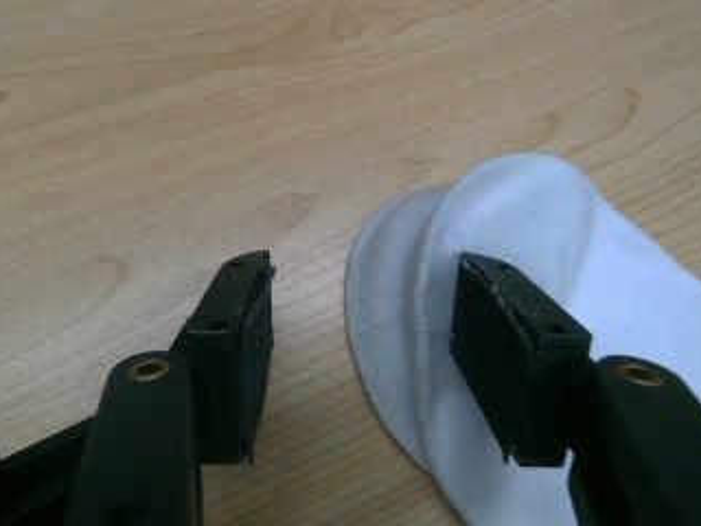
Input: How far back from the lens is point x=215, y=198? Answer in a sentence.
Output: Point x=215, y=198 sits about 12.4 cm away.
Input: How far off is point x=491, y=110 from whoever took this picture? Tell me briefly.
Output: Roughly 15.1 cm from the viewpoint.
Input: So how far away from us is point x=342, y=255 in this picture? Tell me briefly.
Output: Close to 12.2 cm.
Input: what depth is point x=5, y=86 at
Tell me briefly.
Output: 12.8 cm from the camera.
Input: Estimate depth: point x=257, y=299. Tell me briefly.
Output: Looks like 8.0 cm.
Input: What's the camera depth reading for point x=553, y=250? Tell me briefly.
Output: 11.5 cm.
